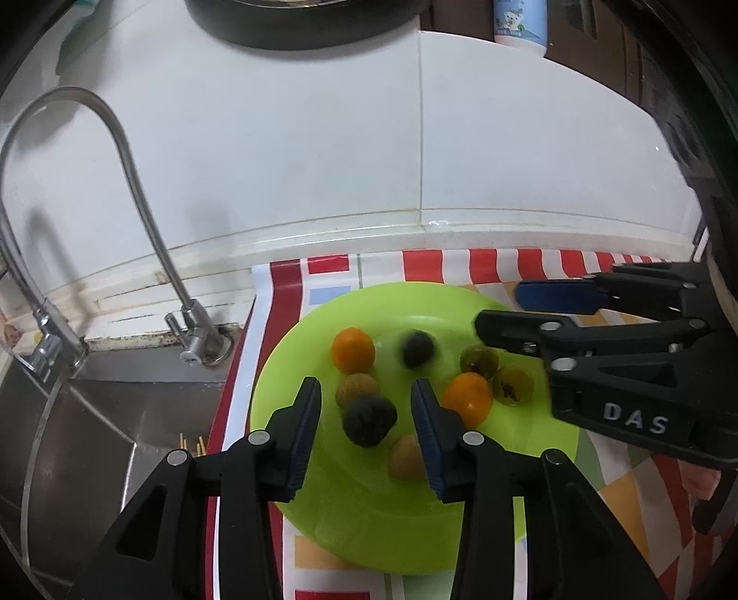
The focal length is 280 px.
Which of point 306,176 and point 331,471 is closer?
point 331,471

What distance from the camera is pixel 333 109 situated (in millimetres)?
196

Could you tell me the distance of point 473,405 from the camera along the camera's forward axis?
0.490 feet

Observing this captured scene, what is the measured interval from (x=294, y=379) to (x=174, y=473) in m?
0.130

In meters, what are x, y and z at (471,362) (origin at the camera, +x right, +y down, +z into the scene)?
(0.069, 0.032, 0.175)

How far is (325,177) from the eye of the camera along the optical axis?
0.786 feet

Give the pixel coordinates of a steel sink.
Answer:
(92, 438)

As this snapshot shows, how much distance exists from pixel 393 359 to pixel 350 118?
205 mm

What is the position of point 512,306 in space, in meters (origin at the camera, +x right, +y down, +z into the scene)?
(0.141, -0.007, 0.247)

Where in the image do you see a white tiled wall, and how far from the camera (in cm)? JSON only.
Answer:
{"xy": [322, 147], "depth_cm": 22.0}

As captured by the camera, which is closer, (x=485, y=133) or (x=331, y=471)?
(x=331, y=471)

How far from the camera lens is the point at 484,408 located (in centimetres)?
15.1

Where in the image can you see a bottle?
(521,22)

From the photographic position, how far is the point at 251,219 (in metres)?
0.261

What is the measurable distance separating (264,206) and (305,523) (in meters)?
0.263

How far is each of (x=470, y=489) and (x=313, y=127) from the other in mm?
265

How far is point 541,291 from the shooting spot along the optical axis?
0.455ft

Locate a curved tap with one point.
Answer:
[115,133]

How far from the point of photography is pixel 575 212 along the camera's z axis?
0.272 m

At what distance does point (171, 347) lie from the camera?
0.255 metres

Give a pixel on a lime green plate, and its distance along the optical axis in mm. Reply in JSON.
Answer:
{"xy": [351, 522], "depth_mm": 118}
